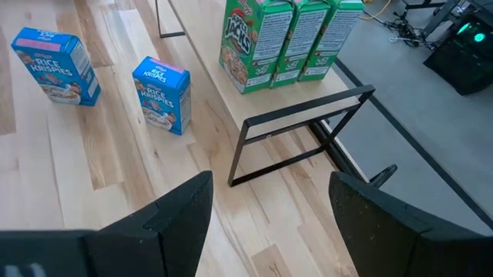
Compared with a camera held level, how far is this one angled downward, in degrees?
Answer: Approximately 56°
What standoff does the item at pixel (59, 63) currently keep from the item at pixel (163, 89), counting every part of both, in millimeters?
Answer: Approximately 94 mm
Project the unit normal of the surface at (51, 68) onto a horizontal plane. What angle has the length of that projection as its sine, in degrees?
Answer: Approximately 90°
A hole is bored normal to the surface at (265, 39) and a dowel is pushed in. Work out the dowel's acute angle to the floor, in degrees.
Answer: Approximately 1°
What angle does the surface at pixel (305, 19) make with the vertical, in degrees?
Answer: Approximately 3°
